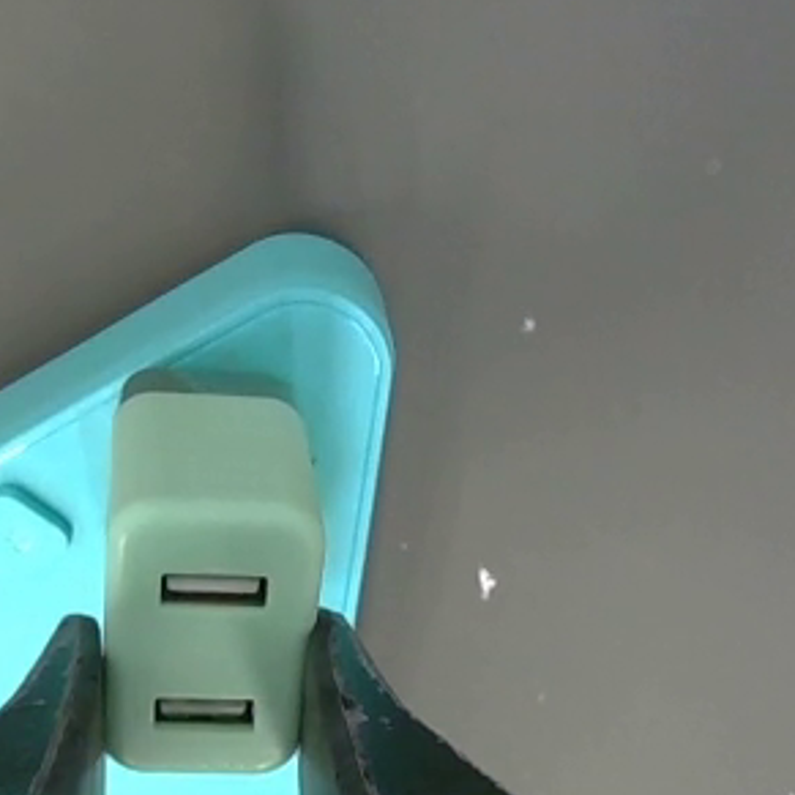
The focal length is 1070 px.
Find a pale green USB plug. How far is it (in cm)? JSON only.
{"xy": [217, 514], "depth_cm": 12.3}
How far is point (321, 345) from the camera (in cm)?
16.1
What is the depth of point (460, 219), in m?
0.176
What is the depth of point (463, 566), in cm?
20.5
